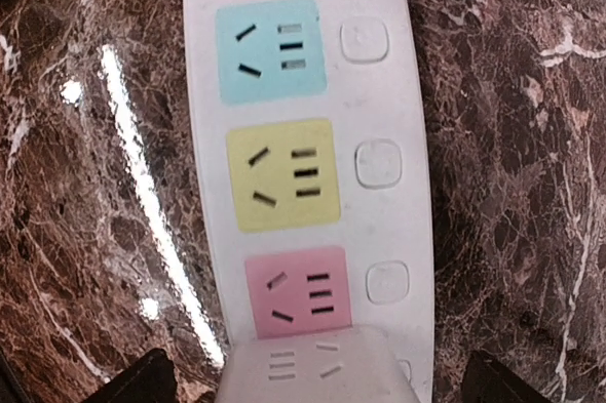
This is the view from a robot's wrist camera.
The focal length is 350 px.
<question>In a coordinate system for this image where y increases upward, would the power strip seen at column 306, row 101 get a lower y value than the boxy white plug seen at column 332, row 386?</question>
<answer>no</answer>
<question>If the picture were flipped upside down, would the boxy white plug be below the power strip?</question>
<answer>no</answer>
